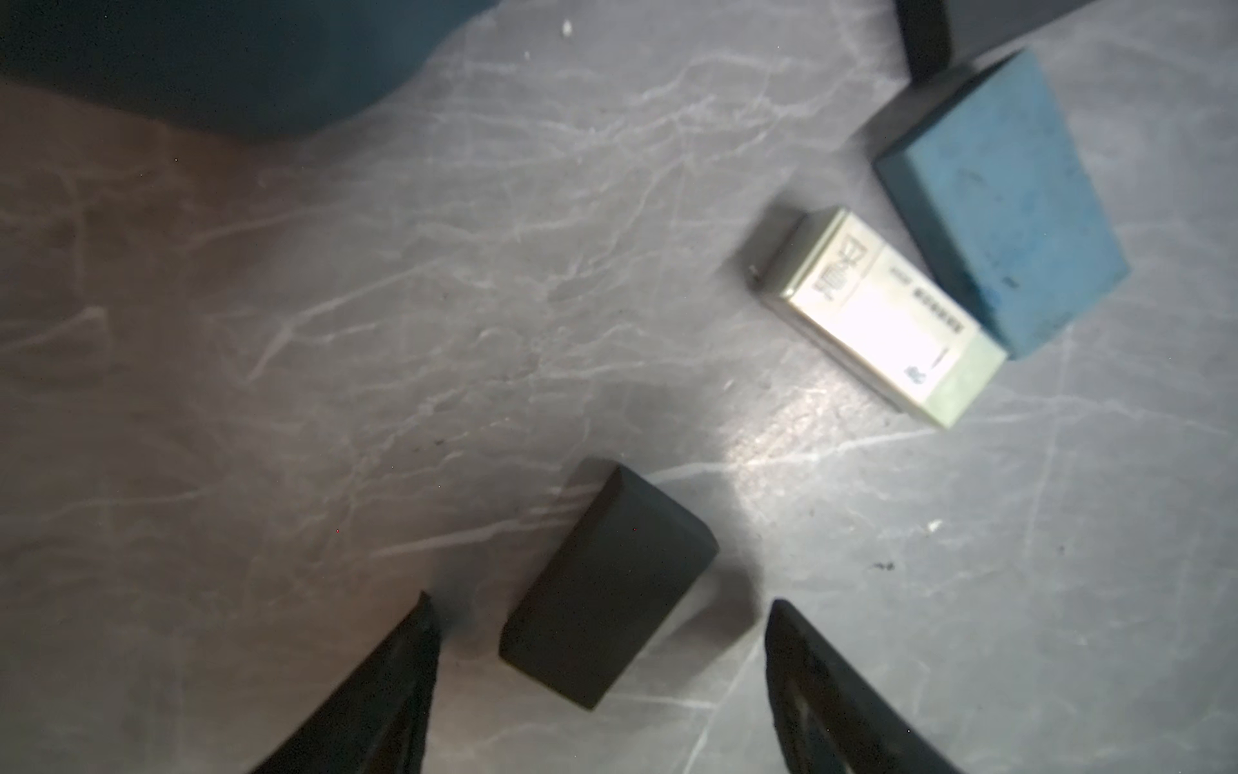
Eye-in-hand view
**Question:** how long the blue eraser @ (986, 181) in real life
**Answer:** 4.5cm

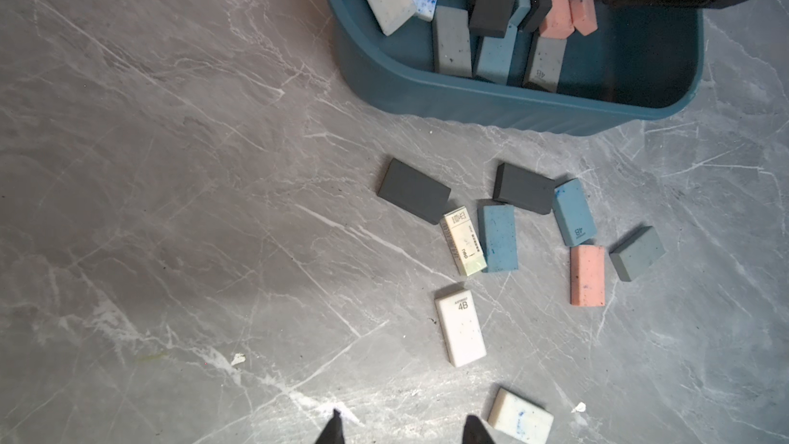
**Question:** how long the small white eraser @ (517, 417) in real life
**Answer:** 4.7cm

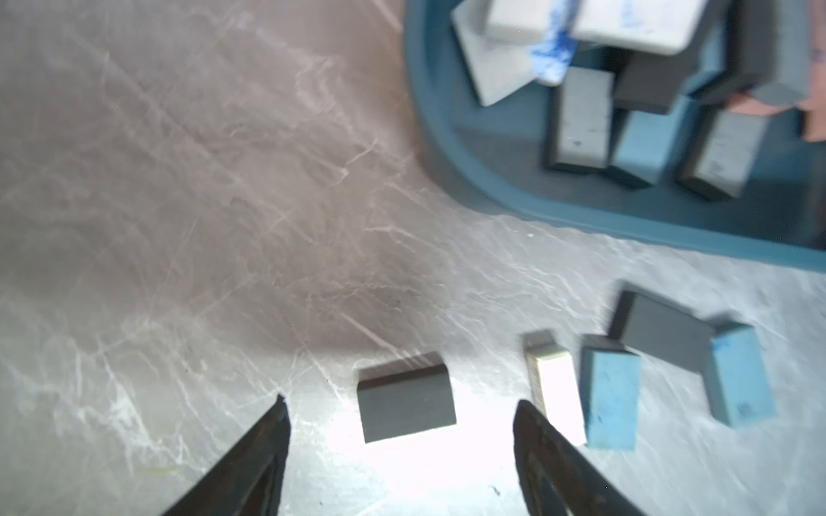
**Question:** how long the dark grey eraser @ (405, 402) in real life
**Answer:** 4.5cm

